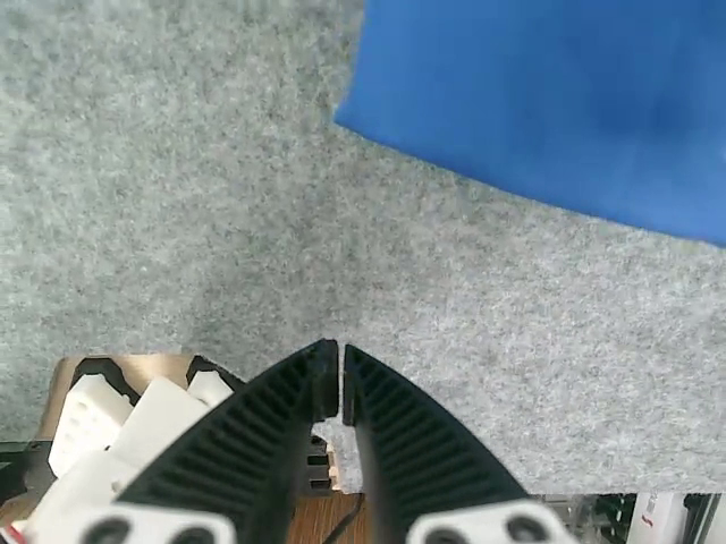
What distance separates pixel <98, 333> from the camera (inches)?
9.2 in from the camera.
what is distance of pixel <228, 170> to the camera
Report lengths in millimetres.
It's roughly 202 mm from the lens.
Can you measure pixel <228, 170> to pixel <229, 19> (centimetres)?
Around 5.4 cm.
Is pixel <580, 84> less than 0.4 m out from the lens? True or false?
True
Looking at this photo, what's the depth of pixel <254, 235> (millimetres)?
Pixel <254, 235> sits about 213 mm away.
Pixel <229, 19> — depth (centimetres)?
Approximately 17.9 cm.
